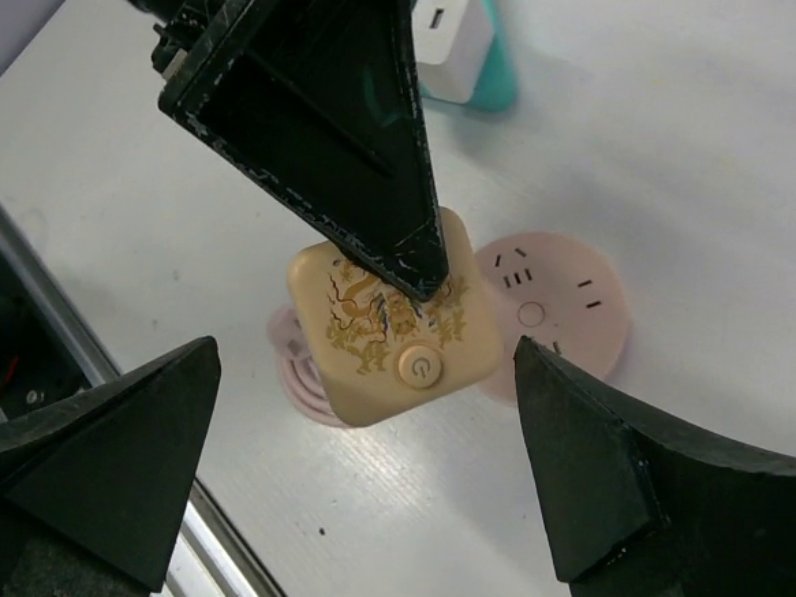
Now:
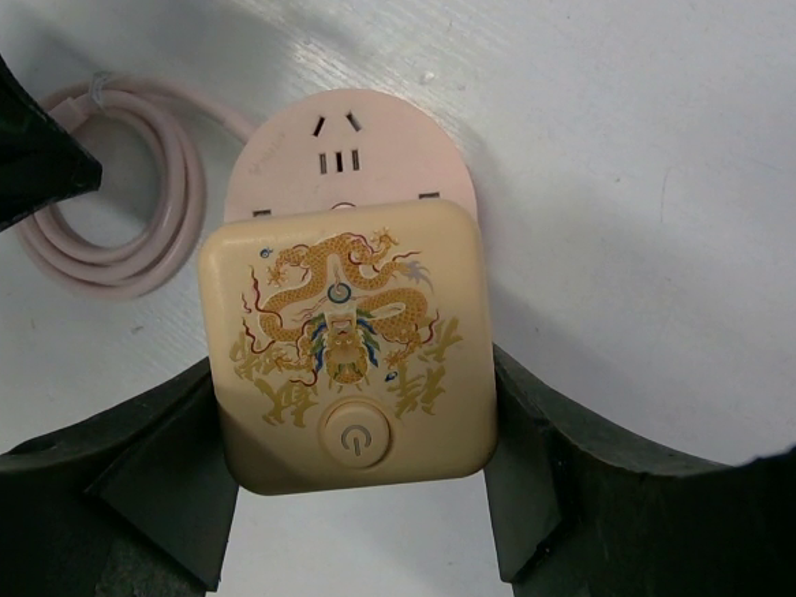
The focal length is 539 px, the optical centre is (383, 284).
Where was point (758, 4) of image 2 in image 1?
[774, 201]
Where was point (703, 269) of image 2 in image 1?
[749, 374]
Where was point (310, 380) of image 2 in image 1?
moved
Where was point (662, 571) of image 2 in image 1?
on the gripper
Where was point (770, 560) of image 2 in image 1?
on the gripper
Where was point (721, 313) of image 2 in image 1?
[766, 409]
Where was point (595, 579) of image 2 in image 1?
on the gripper
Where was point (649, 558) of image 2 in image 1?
on the gripper
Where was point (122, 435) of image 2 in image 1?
on the gripper
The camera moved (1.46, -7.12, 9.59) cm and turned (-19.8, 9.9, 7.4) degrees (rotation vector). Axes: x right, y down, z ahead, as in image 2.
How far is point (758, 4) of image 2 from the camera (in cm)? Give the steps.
Match in image 1: (774, 201)
Lens distortion: small
With the camera's turn undone = (774, 201) rotated by (19.8, -9.9, -7.4) degrees = (660, -36)
Disparity in x = 660 - 758 = -98 px
Pixels from centre = 660 - 383 = 277 px
Depth = (focal length * move right - pixels from centre * move ahead) / disparity = (539 * 1.46 - 277 * 9.59) / (-98) = (786.94 - 2656.43) / (-98) = -1869.49 / (-98) = 19.1 cm
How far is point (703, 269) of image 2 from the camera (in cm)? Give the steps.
Match in image 1: (749, 374)
Lens distortion: small
With the camera's turn undone = (749, 374) rotated by (19.8, -9.9, -7.4) degrees = (626, 147)
Disparity in y = 147 - 269 = -122 px
Pixels from centre = 147 - 284 = -137 px
Depth = (focal length * move down - pixels from centre * move ahead) / disparity = (539 * (-7.12) - (-137) * 9.59) / (-122) = (-3837.68 - (-1313.83)) / (-122) = -2523.85 / (-122) = 20.7 cm
